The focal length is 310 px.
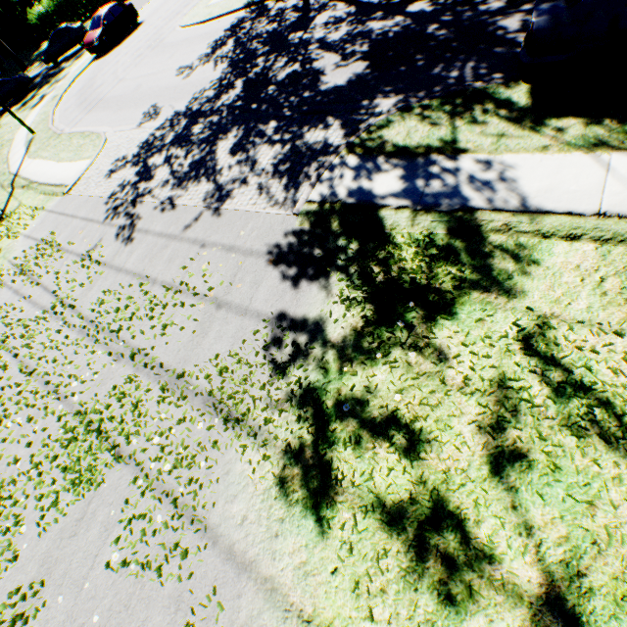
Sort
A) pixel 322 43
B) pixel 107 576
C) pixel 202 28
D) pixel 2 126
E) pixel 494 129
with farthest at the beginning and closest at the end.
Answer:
pixel 2 126
pixel 202 28
pixel 322 43
pixel 494 129
pixel 107 576

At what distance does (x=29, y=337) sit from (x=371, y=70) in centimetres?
1022

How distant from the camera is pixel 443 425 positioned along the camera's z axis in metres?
3.37

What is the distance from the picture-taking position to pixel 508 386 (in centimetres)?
329

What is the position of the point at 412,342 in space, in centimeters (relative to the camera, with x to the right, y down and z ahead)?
(122, 36, 386)

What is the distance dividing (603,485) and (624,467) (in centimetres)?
24

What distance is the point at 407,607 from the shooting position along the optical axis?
276 cm

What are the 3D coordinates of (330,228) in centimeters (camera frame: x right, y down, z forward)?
(30, -148, 548)

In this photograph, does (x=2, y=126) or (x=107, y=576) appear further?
(x=2, y=126)

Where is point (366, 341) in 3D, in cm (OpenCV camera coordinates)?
(71, 37, 414)

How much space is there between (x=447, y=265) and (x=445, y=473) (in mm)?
2614

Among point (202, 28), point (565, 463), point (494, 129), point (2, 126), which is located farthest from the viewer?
point (2, 126)

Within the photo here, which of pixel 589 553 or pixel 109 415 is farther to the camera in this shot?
pixel 109 415

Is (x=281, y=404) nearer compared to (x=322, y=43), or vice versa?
(x=281, y=404)

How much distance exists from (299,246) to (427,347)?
112 inches

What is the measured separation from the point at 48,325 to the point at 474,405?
8677 millimetres

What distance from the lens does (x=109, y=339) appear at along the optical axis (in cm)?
612

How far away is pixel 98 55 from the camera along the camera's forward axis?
901 inches

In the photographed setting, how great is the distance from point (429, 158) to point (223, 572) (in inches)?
256

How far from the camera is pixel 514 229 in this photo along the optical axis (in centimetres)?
416

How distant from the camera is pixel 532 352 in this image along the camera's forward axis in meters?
3.33

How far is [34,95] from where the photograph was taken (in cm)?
2464

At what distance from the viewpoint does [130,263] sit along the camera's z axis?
7246 mm
